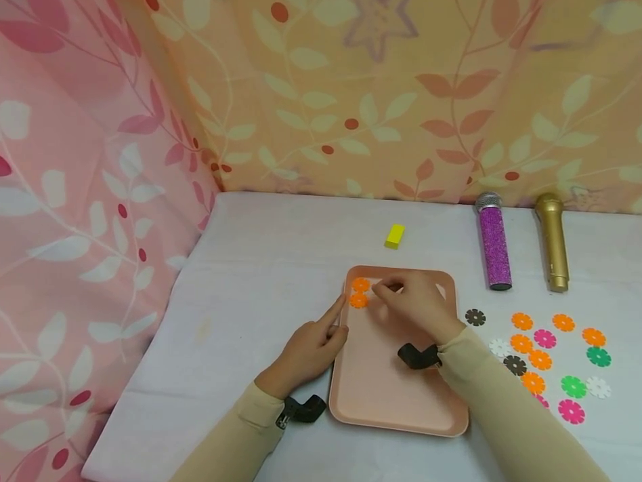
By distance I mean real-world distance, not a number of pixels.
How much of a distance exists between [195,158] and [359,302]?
1.466 ft

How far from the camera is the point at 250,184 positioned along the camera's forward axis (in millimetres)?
750

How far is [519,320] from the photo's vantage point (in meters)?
0.52

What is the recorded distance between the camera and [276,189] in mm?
759

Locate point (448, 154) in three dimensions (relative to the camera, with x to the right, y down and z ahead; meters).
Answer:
(0.233, -0.175, 0.564)

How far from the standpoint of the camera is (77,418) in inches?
17.71

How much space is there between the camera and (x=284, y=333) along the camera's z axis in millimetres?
552

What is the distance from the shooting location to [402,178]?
65.3cm

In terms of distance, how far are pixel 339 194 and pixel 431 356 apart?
428mm

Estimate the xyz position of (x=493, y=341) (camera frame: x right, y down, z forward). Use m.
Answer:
(0.280, 0.180, 0.500)

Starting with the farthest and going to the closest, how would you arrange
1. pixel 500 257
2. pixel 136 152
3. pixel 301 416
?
pixel 500 257 → pixel 136 152 → pixel 301 416

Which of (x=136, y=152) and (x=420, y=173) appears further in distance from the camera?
(x=420, y=173)

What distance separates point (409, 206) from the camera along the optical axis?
2.274 ft

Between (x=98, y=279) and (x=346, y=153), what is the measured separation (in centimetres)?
45.4

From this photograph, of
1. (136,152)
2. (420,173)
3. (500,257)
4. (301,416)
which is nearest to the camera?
(301,416)

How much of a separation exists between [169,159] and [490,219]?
0.60 meters

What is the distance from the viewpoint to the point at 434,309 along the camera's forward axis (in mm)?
424

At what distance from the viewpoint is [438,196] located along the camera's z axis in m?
0.67

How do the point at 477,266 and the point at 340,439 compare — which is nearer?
the point at 340,439

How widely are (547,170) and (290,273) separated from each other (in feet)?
1.76

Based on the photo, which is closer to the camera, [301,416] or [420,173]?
[301,416]

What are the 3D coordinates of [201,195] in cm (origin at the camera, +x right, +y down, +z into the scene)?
(-24.1, -10.1, 65.5)

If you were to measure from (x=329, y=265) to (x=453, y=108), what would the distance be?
36.4 centimetres
